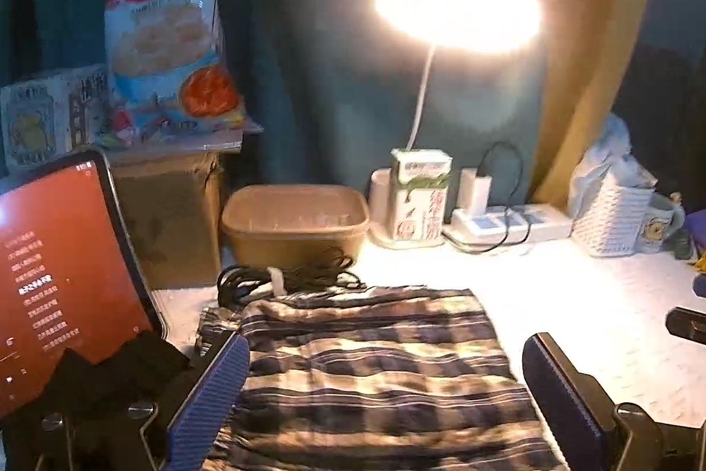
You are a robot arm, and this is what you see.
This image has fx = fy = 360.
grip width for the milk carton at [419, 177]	68 mm.
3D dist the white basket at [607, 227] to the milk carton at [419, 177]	278 mm.
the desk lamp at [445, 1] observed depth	268 mm.
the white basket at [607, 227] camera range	434 mm.
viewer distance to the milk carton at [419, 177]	405 mm.
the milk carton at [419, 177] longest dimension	111 mm.
